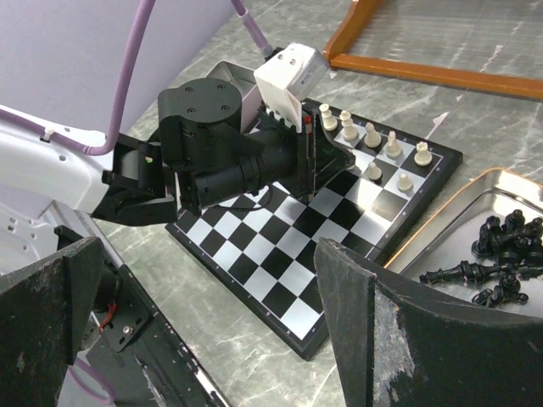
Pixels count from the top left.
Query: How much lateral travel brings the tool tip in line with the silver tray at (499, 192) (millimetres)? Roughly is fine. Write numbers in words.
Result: right: two hundred eighty-six millimetres
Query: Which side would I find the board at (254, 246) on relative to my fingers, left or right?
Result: right
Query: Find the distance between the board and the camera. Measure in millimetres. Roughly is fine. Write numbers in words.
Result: four hundred sixty-nine millimetres
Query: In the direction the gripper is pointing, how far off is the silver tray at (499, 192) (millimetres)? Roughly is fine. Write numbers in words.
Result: one hundred sixty-four millimetres
